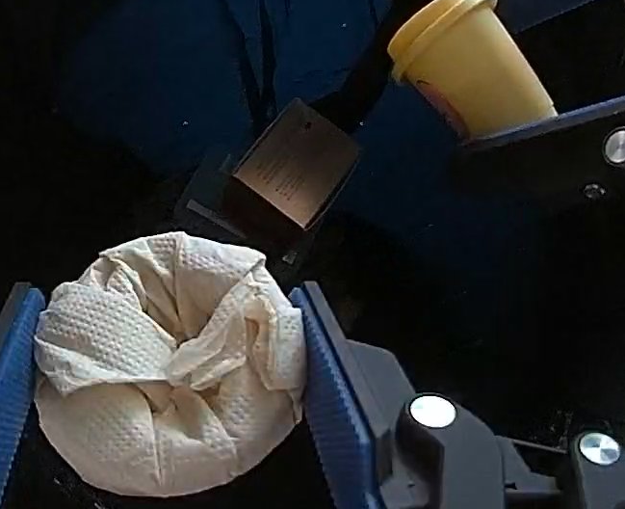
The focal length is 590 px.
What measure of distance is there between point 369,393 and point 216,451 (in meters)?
0.027

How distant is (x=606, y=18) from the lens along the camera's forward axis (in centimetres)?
15.7

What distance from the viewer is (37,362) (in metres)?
0.099

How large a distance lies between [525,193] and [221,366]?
77 mm

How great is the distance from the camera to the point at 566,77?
0.570ft

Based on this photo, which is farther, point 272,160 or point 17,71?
point 272,160

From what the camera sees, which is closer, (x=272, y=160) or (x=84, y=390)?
(x=84, y=390)

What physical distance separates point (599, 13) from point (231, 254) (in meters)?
0.135

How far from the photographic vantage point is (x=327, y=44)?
9.12 inches

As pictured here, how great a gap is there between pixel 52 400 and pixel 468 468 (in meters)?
0.073

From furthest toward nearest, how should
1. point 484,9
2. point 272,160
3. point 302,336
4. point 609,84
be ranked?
point 272,160, point 609,84, point 484,9, point 302,336

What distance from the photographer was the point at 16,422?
0.089 m

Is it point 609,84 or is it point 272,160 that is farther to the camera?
point 272,160

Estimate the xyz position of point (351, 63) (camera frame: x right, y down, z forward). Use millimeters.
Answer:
(18, -79, 242)

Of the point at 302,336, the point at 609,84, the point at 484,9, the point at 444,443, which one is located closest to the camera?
the point at 444,443

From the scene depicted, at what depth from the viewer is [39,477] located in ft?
0.399

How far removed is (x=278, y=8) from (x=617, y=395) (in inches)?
6.91

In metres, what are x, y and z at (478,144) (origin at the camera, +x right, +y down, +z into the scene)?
(0.040, -0.025, 0.136)

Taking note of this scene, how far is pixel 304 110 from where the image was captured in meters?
0.272

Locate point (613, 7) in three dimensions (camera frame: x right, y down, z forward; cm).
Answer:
(9.7, -6.8, 15.3)

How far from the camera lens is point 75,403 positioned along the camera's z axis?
0.098 metres

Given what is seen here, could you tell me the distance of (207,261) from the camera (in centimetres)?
11.2

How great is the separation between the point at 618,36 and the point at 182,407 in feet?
0.524
